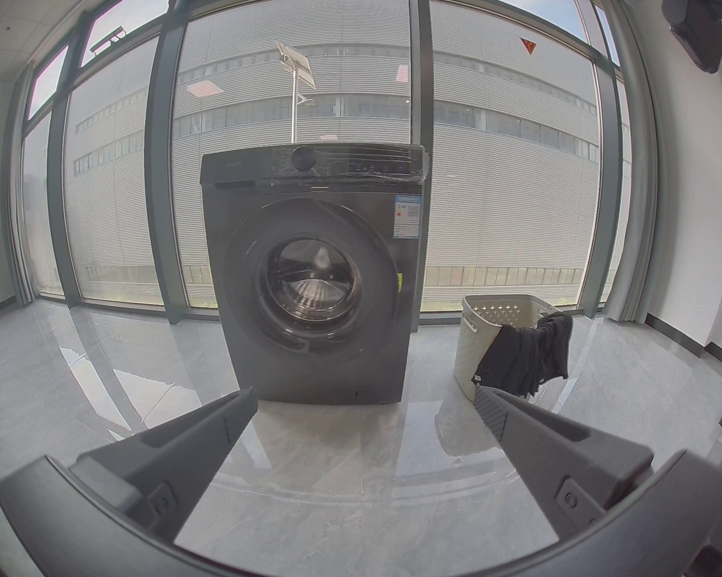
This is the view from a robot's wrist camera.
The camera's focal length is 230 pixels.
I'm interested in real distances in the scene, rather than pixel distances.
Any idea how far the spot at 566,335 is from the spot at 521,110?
Close to 1.239 m.

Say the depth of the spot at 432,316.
It's roughly 1.338 m from the lens.

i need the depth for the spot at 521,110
0.937 m from the camera.

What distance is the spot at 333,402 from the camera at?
That's 0.766 m.

